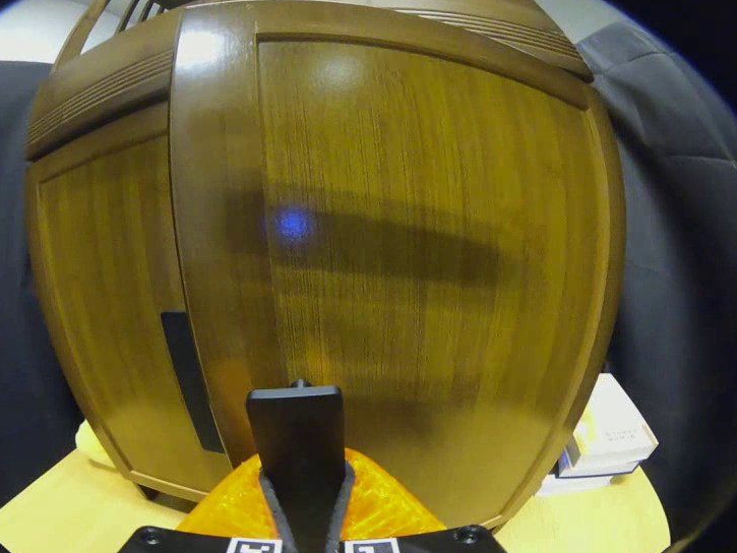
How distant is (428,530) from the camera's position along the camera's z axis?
0.203 feet

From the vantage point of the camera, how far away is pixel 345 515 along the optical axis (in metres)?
0.069

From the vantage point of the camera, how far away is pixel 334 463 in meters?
0.089

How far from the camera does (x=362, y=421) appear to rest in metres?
0.124

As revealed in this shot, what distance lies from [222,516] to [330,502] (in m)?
0.041

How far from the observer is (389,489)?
0.084 meters

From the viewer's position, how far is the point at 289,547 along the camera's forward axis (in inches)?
1.94

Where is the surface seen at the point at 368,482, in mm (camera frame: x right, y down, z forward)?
(3, 76, 88)

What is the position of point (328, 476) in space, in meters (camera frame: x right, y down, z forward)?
(-0.010, 0.074, 0.088)

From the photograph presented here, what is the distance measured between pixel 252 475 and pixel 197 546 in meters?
0.046

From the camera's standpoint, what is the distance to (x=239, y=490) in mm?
75

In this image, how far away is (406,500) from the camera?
77 millimetres

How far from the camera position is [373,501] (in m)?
0.077

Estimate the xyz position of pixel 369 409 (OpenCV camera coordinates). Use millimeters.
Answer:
(2, 61, 123)
